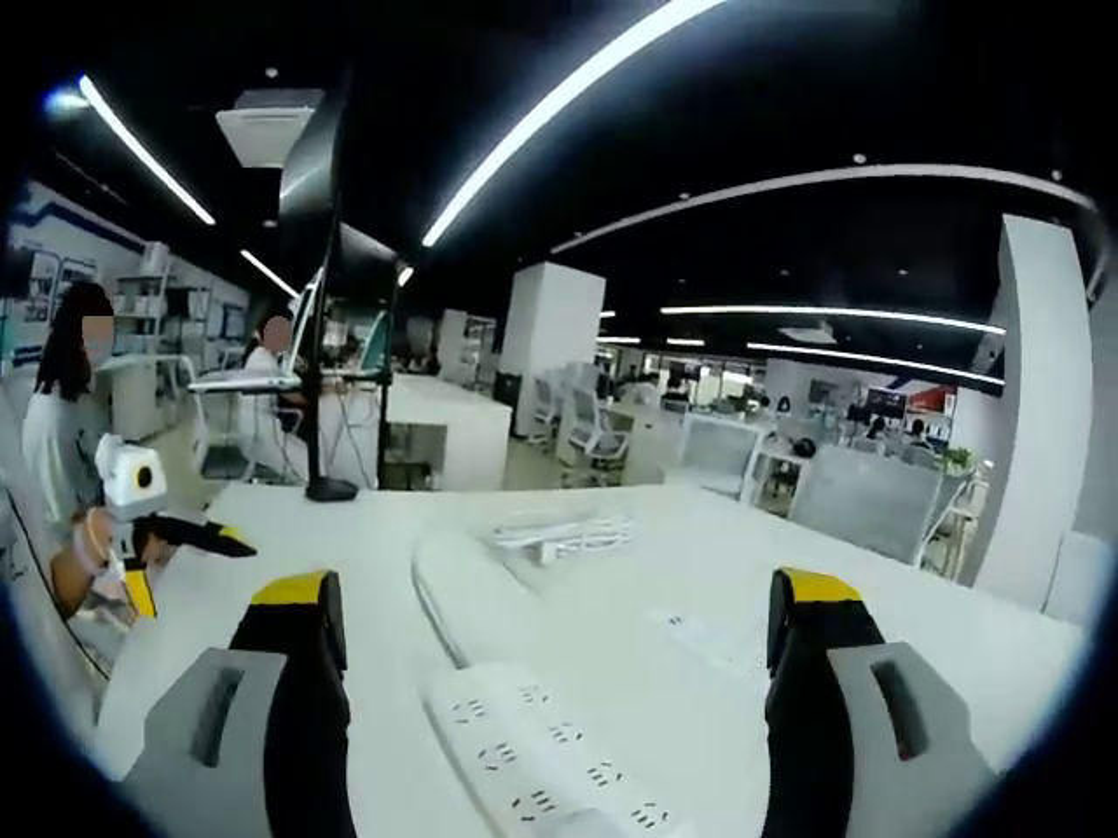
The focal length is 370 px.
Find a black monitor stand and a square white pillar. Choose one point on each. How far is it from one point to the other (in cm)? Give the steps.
Black monitor stand: at (331, 491), depth ≈ 52.6 cm
Square white pillar: at (545, 341), depth ≈ 437.7 cm
Difference in the image plane ≈ 105.3 cm
Depth difference = 437.7 - 52.6 = 385.1 cm
Total distance = √(difference in the image plane² + depth difference²) = √(105.3² + 385.1²) = 399.2 cm
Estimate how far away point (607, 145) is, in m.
2.173
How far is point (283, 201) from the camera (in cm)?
72.1
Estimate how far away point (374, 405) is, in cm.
178.6
